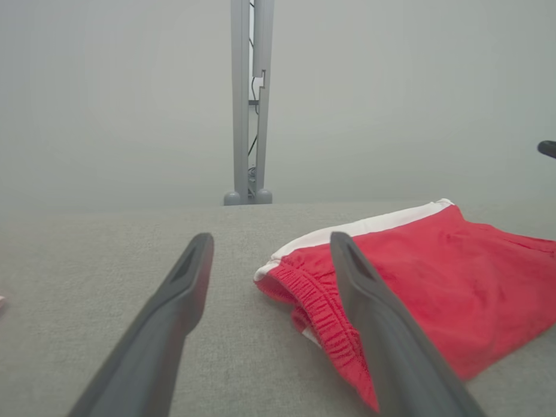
Work out whether the garment @ column 462, row 285 or the surface at column 239, row 258 is the more distant one.
surface at column 239, row 258
Camera-to-surface at column 53, row 257 range (centimeters)?
27.4
Is the surface at column 333, row 87 set back farther from the camera than the surface at column 156, row 332? Yes or no?
Yes.
Is the surface at column 519, row 24 or the surface at column 157, row 313 the nearer one?
surface at column 157, row 313
does the surface at column 151, row 97 exceed 26 cm in distance from the camera
Yes or no?
Yes.
